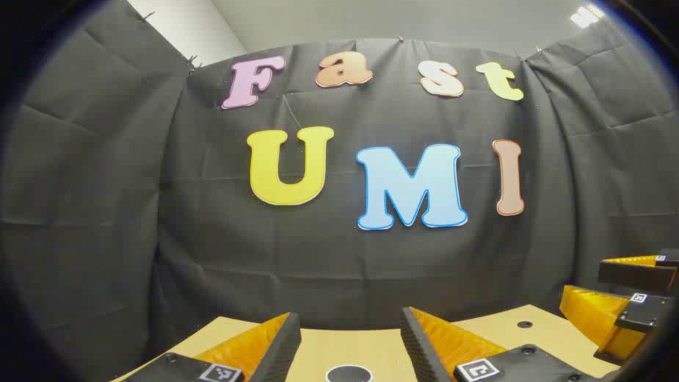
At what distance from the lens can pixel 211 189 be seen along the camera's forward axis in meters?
0.79

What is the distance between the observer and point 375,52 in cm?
84.7

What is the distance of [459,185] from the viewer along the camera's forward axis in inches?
28.51

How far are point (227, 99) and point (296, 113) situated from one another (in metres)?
0.34

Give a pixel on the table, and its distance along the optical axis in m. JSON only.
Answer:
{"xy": [385, 347], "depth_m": 0.494}

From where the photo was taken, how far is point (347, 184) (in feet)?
2.51

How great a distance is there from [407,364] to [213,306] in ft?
2.42

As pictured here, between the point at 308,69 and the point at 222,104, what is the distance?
397mm

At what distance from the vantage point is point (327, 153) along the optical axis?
781 millimetres

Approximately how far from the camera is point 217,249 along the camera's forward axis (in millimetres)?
753

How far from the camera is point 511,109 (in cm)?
73.7

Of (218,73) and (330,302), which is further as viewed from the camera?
(218,73)

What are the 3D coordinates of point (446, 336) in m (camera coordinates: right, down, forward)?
(0.054, 0.081, 0.087)

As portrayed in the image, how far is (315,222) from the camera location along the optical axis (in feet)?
2.47

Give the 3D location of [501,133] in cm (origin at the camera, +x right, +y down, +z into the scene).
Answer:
(62.2, -26.8, 72.9)

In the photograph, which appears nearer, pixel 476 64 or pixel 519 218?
pixel 519 218

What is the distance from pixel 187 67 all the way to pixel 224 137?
64.2cm
